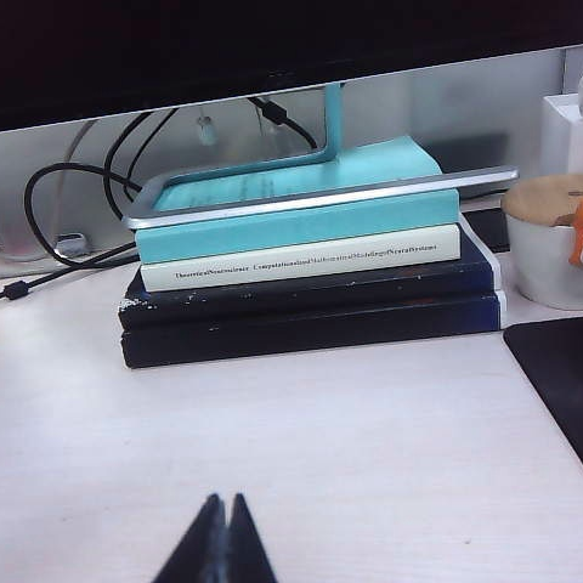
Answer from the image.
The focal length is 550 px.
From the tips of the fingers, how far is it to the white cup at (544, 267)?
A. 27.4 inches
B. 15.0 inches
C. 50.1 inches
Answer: B. 15.0 inches
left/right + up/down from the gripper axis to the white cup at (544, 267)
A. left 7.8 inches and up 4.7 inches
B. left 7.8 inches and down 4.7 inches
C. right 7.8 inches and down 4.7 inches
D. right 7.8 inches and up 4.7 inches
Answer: C. right 7.8 inches and down 4.7 inches
